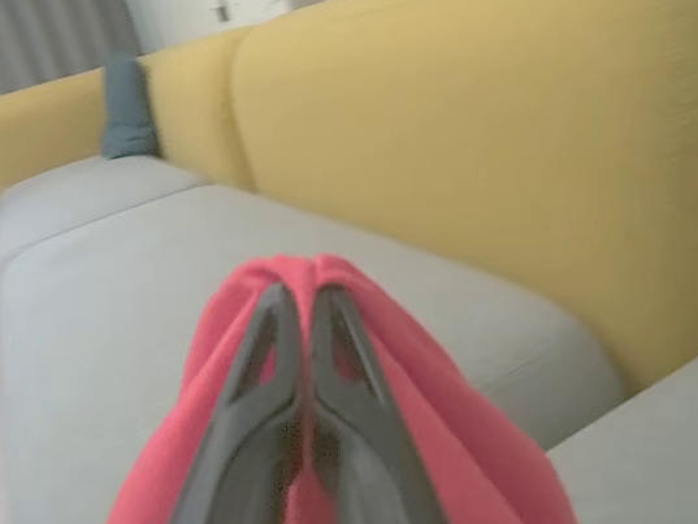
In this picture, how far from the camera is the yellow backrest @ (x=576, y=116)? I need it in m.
0.606
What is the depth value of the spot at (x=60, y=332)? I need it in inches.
32.1
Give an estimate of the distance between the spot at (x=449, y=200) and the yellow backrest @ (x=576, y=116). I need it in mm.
249
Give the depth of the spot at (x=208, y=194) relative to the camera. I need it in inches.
53.7
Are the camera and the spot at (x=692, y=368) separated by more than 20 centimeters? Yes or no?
Yes
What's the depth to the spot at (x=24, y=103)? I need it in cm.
234.1
